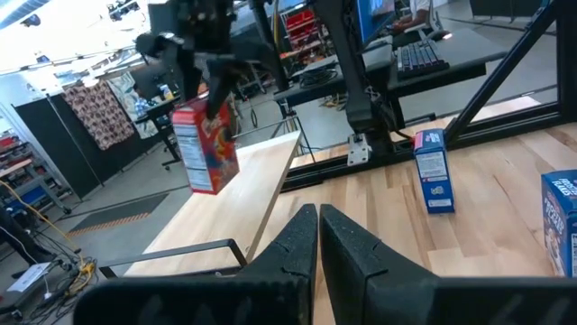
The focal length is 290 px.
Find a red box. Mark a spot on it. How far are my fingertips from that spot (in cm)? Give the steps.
Where the fingertips would meet: pixel (318, 216), depth ≈ 11.0 cm
Red box: pixel (205, 140), depth ≈ 38.5 cm
Forward = object depth - fingertip depth = 38.5 - 11.0 = 27.5 cm
Right of the fingertips ≈ -12.3 cm
Down from the fingertips ≈ -5.2 cm
Total distance = sqrt(forward^2 + right^2 + down^2) = sqrt(27.5^2 + (-12.3)^2 + (-5.2)^2) = 30.6 cm
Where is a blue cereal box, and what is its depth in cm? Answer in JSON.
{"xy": [557, 181], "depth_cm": 28.7}
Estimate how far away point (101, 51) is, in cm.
484.9
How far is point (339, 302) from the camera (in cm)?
7.7
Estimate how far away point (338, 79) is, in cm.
103.3
